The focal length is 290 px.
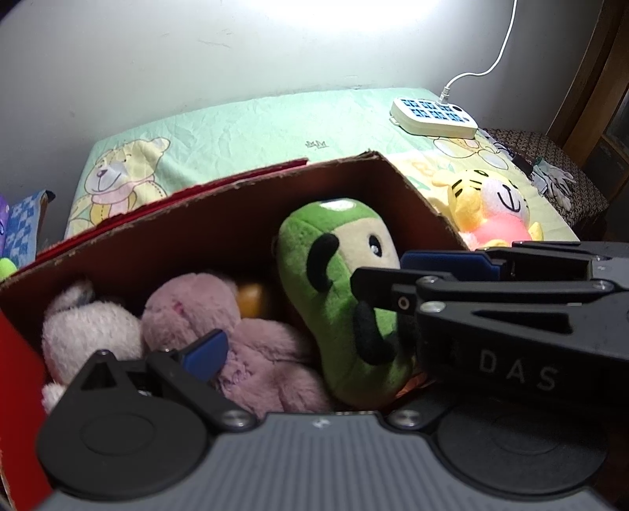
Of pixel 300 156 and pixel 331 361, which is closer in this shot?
pixel 331 361

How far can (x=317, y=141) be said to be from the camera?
418 mm

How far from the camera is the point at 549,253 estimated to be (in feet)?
0.341

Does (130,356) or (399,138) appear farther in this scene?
(399,138)

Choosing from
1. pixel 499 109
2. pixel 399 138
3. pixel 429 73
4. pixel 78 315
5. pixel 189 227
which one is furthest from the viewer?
pixel 499 109

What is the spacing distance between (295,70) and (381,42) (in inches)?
7.94

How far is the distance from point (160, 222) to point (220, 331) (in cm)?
7.2

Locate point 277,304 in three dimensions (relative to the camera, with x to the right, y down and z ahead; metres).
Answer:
(-0.032, 0.030, 0.200)

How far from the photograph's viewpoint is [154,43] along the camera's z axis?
31.8cm

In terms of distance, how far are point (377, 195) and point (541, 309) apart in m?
0.162

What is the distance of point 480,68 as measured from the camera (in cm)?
62.1

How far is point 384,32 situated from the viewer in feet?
1.532

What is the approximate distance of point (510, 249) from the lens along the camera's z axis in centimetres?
12.1

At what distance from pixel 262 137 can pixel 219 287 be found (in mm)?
325

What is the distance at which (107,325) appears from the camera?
0.127m

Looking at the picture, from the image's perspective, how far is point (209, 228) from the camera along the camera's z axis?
0.557ft

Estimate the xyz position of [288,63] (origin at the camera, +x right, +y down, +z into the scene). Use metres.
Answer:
(-0.068, -0.378, 0.465)

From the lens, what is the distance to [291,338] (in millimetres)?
163

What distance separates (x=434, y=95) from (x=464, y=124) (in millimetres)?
199

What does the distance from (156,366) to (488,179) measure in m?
0.337

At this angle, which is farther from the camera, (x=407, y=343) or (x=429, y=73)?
(x=429, y=73)

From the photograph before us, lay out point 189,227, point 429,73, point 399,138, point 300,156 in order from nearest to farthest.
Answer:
point 189,227 < point 300,156 < point 399,138 < point 429,73

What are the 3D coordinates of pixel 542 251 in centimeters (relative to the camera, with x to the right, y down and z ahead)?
(10.2, -0.5, 10.8)
